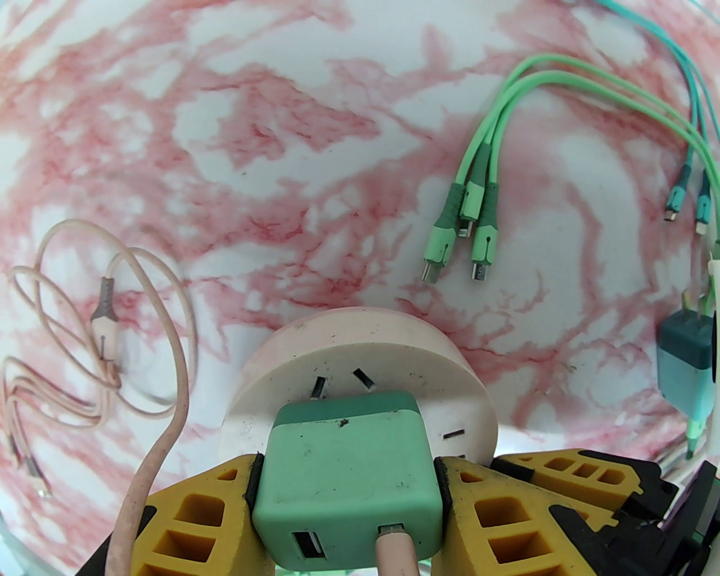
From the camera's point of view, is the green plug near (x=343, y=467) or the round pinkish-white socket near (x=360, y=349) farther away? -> round pinkish-white socket
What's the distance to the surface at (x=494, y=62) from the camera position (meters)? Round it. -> 0.13
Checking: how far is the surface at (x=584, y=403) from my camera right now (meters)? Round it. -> 0.15
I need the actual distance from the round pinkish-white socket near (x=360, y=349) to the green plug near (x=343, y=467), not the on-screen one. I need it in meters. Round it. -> 0.04
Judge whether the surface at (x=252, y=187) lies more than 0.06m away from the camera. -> Yes
